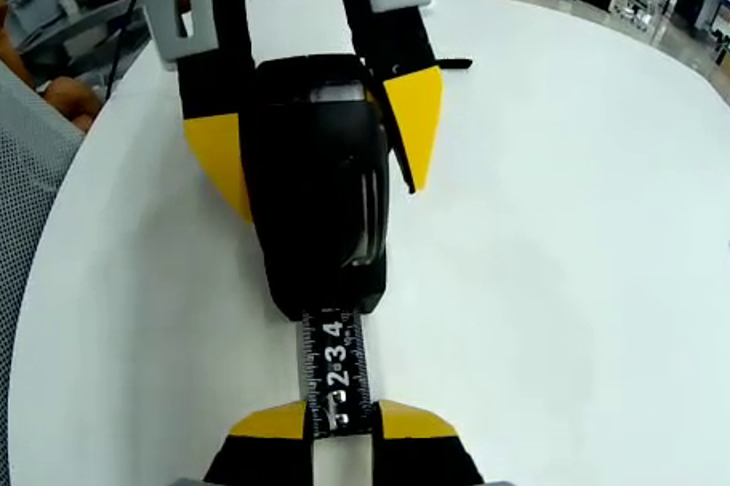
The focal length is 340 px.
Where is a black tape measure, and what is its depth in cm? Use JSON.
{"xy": [338, 402], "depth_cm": 11.4}
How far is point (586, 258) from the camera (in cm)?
15.4
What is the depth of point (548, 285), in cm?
14.7
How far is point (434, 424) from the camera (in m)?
0.085
